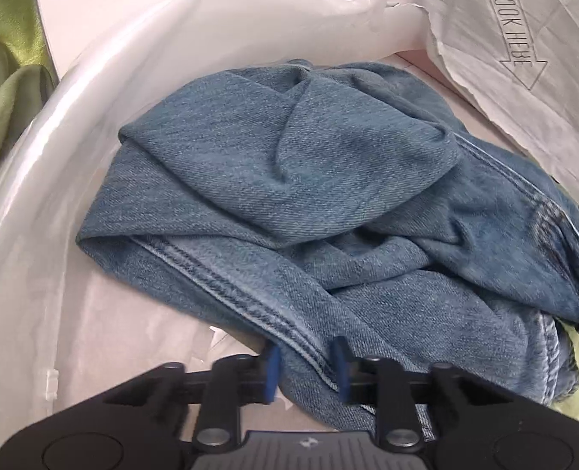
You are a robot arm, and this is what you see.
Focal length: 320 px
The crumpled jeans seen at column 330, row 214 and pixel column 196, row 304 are 3 inches apart.
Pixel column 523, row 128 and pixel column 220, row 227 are 15 inches apart.
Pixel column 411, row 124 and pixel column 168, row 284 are 6 inches apart.
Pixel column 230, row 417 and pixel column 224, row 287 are 3 inches apart.
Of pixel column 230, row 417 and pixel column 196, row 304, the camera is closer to pixel column 230, row 417.
